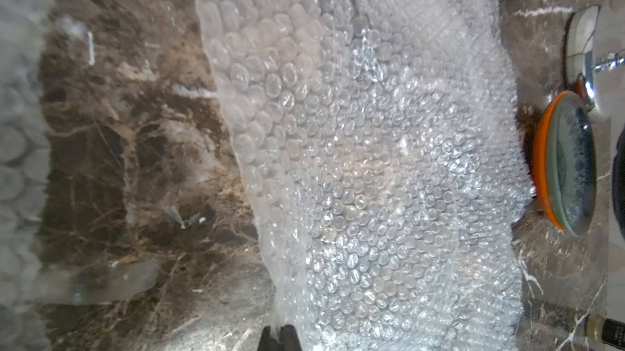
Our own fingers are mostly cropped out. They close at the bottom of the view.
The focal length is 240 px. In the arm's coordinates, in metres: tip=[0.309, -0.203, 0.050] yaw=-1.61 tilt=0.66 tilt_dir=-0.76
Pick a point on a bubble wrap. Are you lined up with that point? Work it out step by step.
Bubble wrap: pixel (365, 78)
Going straight down, the gripper lands at: (243, 303)
Error right in the picture ~ 0.078 m
Error up in the picture ~ 0.124 m
Picture right, in the arm's axes = (cos(yaw), sin(yaw)) = (cos(-1.61), sin(-1.61)) = (-0.039, -0.999)
Picture up, in the arm's axes = (-sin(yaw), cos(yaw)) = (0.999, -0.039)
Move = error right * picture right + error up * picture up = 0.078 * (-0.039, -0.999) + 0.124 * (0.999, -0.039) = (0.121, -0.083) m
New position = tip + move = (0.309, -0.203) + (0.121, -0.083) = (0.430, -0.286) m
Distance to move = sqrt(0.121**2 + (-0.083)**2) = 0.147 m
Lined up (within 0.02 m)? 0.147 >= 0.02, so no
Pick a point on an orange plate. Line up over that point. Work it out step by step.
Orange plate: pixel (542, 129)
Going straight down, the gripper lands at: (243, 303)
Error right in the picture ~ 0.319 m
Error up in the picture ~ 0.121 m
Picture right, in the arm's axes = (cos(yaw), sin(yaw)) = (cos(-1.61), sin(-1.61)) = (-0.039, -0.999)
Picture up, in the arm's axes = (-sin(yaw), cos(yaw)) = (0.999, -0.039)
Move = error right * picture right + error up * picture up = 0.319 * (-0.039, -0.999) + 0.121 * (0.999, -0.039) = (0.108, -0.323) m
New position = tip + move = (0.309, -0.203) + (0.108, -0.323) = (0.417, -0.526) m
Distance to move = sqrt(0.108**2 + (-0.323)**2) = 0.341 m
Lined up before moving (within 0.02 m)? 0.341 >= 0.02, so no
